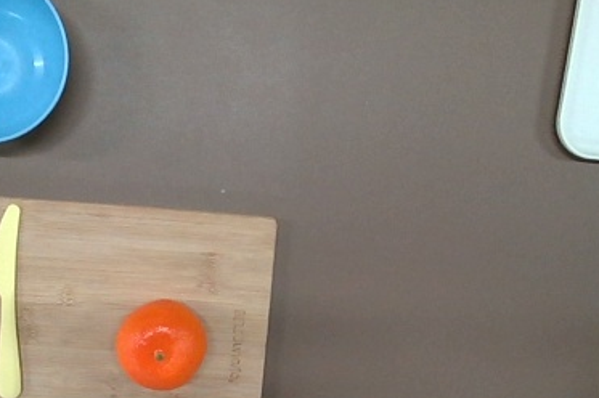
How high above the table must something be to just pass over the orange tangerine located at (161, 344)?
72 millimetres
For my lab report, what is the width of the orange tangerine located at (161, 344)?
75 millimetres
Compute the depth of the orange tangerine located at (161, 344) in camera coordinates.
500 millimetres
